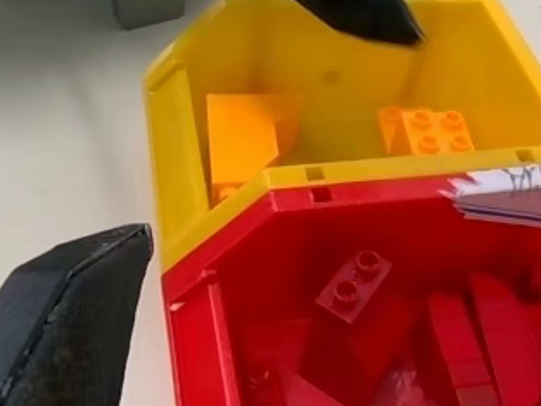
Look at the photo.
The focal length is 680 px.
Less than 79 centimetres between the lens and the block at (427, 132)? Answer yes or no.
yes
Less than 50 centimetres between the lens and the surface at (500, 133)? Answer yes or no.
yes
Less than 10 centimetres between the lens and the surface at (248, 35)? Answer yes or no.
no
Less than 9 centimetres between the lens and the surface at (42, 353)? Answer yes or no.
yes
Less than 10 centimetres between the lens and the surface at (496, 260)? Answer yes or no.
no
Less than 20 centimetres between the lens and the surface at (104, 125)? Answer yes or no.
no
